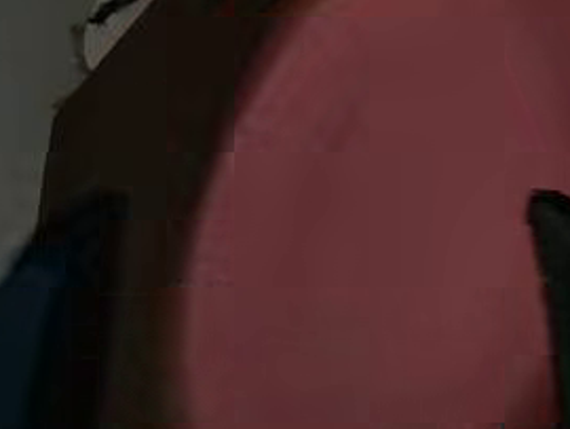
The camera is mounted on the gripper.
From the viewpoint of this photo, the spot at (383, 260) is 257 millimeters away.
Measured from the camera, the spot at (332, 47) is 319 millimeters away.
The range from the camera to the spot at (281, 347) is 279 millimeters.
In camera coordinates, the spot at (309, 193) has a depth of 302 millimeters.
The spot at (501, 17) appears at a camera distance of 241 millimeters.
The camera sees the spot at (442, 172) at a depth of 247 millimeters.
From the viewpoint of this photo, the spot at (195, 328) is 323 millimeters away.
